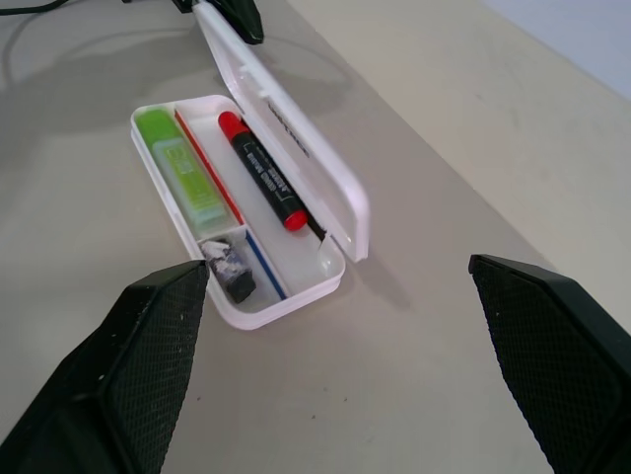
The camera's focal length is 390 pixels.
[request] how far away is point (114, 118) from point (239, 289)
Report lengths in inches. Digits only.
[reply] 6.9
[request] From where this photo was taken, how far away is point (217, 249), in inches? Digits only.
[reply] 9.1
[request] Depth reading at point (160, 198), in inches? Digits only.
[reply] 10.2
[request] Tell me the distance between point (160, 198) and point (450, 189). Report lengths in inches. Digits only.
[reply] 9.0
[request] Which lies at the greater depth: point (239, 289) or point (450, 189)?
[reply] point (450, 189)
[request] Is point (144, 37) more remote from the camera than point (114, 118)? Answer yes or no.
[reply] yes
